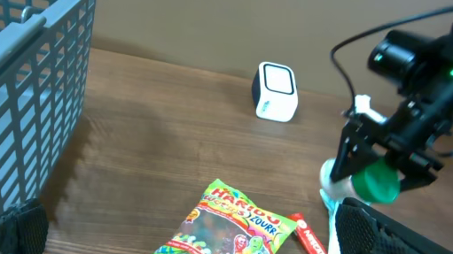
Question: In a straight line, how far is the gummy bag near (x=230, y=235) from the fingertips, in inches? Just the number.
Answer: 11.8

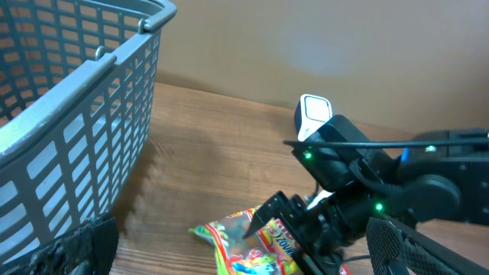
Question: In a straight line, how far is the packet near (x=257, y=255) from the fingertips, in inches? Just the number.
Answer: 12.0

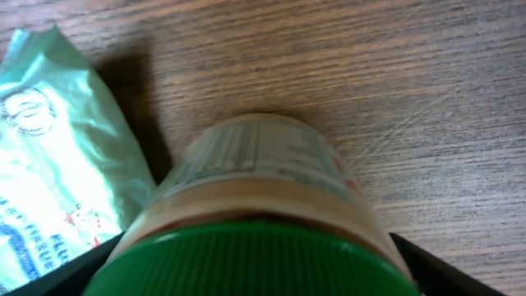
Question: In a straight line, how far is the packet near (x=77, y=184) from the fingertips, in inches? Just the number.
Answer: 2.5

